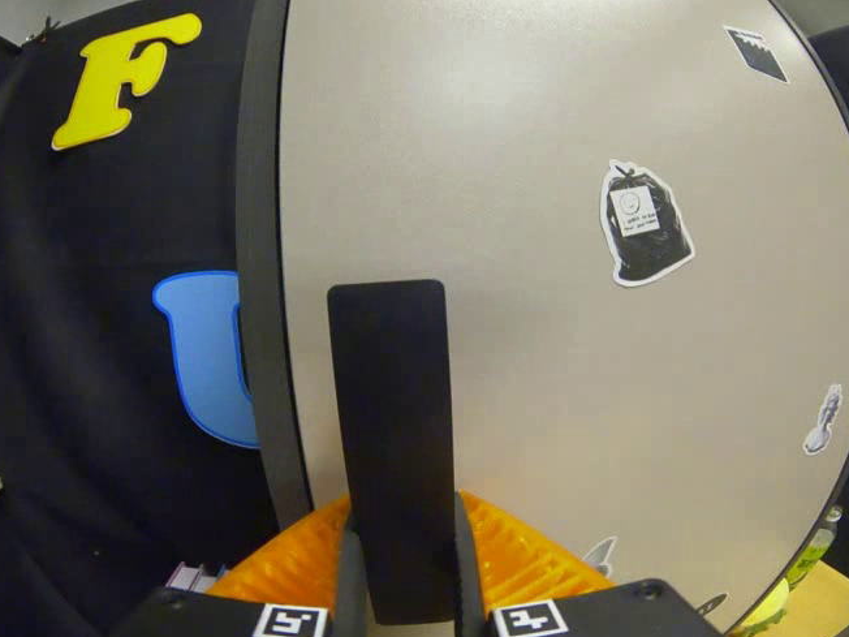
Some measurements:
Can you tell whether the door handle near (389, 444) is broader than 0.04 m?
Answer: No.
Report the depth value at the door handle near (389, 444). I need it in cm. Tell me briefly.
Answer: Looking through the camera, the door handle near (389, 444) is about 10.4 cm away.
